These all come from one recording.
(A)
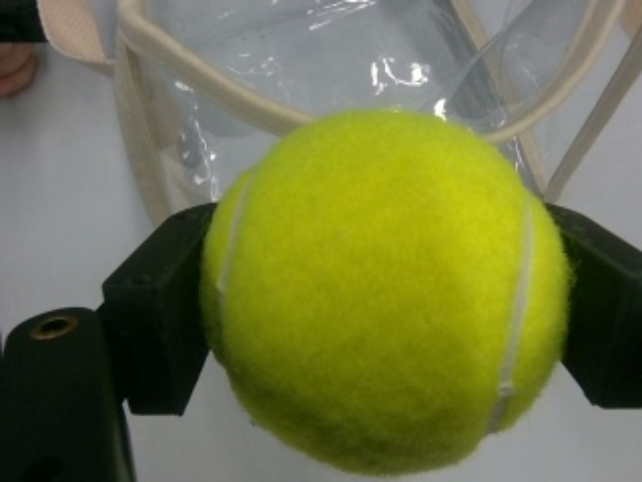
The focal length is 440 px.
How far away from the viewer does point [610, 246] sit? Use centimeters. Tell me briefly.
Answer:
The distance from the camera to point [610, 246] is 7.9 cm.
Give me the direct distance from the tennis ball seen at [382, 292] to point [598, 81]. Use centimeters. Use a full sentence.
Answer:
The segment joining the tennis ball seen at [382, 292] and point [598, 81] has a length of 33.4 cm.
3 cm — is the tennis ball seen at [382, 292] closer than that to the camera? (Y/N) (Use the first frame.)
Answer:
N
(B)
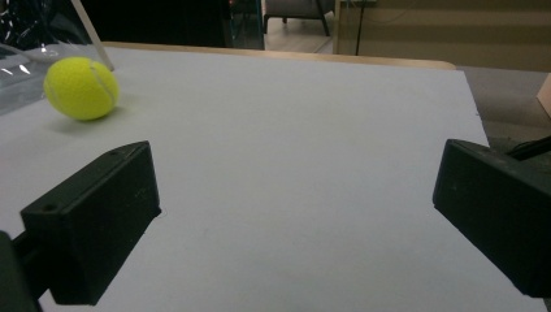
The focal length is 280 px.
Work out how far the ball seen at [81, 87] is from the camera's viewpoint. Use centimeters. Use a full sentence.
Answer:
The distance from the camera to the ball seen at [81, 87] is 28.0 cm.
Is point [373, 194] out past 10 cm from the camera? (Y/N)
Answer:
Y
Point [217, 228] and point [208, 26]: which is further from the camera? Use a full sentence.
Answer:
From the camera's viewpoint, the farther of point [217, 228] and point [208, 26] is point [208, 26].
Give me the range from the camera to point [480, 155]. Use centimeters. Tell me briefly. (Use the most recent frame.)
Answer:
In camera coordinates, point [480, 155] has a depth of 7.5 cm.
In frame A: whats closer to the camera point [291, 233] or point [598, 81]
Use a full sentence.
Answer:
Of point [291, 233] and point [598, 81], the lower depth value goes to point [291, 233].
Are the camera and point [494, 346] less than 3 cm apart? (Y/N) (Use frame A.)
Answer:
N
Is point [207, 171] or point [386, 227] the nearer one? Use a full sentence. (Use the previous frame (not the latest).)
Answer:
Comparing point [207, 171] and point [386, 227], the smaller distance from the camera belongs to point [386, 227].
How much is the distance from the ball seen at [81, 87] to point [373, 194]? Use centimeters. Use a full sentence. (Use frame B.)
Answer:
The 3D distance between the ball seen at [81, 87] and point [373, 194] comes to 29.1 cm.
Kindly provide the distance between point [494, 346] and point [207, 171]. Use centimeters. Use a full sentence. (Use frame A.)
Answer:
The segment joining point [494, 346] and point [207, 171] has a length of 28.7 cm.
